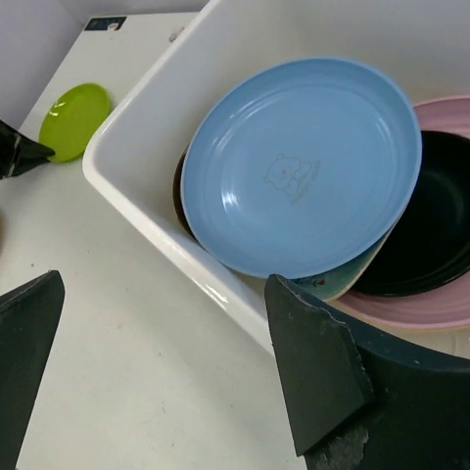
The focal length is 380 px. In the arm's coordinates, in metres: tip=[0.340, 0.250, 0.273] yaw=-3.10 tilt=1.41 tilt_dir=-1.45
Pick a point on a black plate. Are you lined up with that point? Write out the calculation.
Black plate: pixel (441, 237)
Going straight down, the gripper lands at: (299, 378)
Gap right in the picture ≈ 0.128 m
Gap up in the picture ≈ 0.081 m
Picture right, in the arm's axes = (cos(yaw), sin(yaw)) = (cos(-3.10), sin(-3.10)) = (-0.999, -0.042)
Picture up, in the arm's axes = (-sin(yaw), cos(yaw)) = (0.042, -0.999)
Move = gap right × picture right + gap up × picture up = 0.128 × (-0.999, -0.042) + 0.081 × (0.042, -0.999) = (-0.124, -0.086) m
New position = tip + move = (0.340, 0.250) + (-0.124, -0.086) = (0.216, 0.164) m
Length of the move = √((-0.124)² + (-0.086)²) = 0.151 m
Lined up (within 0.02 m)? 0.151 ≥ 0.02, so no
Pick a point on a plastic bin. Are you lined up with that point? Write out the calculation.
Plastic bin: pixel (430, 44)
Going straight down, the gripper lands at: (299, 378)
Gap right in the picture ≈ 0.158 m
Gap up in the picture ≈ 0.224 m
Picture right, in the arm's axes = (cos(yaw), sin(yaw)) = (cos(-3.10), sin(-3.10)) = (-0.999, -0.042)
Picture up, in the arm's axes = (-sin(yaw), cos(yaw)) = (0.042, -0.999)
Move = gap right × picture right + gap up × picture up = 0.158 × (-0.999, -0.042) + 0.224 × (0.042, -0.999) = (-0.148, -0.230) m
New position = tip + move = (0.340, 0.250) + (-0.148, -0.230) = (0.192, 0.020) m
Length of the move = √((-0.148)² + (-0.230)²) = 0.274 m
Lined up (within 0.02 m)? 0.274 ≥ 0.02, so no
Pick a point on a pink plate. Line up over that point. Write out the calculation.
Pink plate: pixel (463, 303)
Going straight down, the gripper lands at: (299, 378)
Gap right in the picture ≈ 0.126 m
Gap up in the picture ≈ 0.028 m
Picture right, in the arm's axes = (cos(yaw), sin(yaw)) = (cos(-3.10), sin(-3.10)) = (-0.999, -0.042)
Picture up, in the arm's axes = (-sin(yaw), cos(yaw)) = (0.042, -0.999)
Move = gap right × picture right + gap up × picture up = 0.126 × (-0.999, -0.042) + 0.028 × (0.042, -0.999) = (-0.125, -0.033) m
New position = tip + move = (0.340, 0.250) + (-0.125, -0.033) = (0.215, 0.217) m
Length of the move = √((-0.125)² + (-0.033)²) = 0.129 m
Lined up already (within 0.02 m)? 0.129 ≥ 0.02, so no
